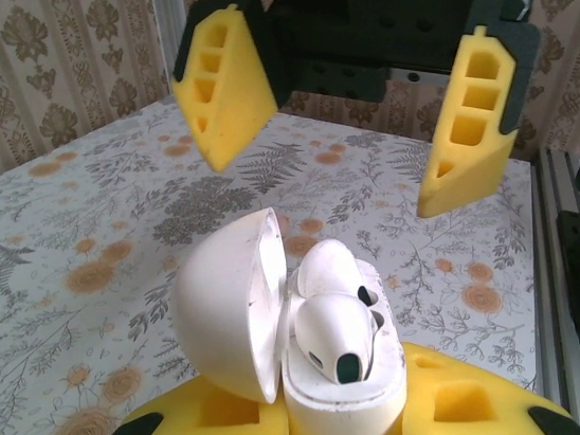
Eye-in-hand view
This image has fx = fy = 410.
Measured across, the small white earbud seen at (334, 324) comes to 1.3 centimetres.
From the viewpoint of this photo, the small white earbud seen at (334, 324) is 6.3 centimetres away.
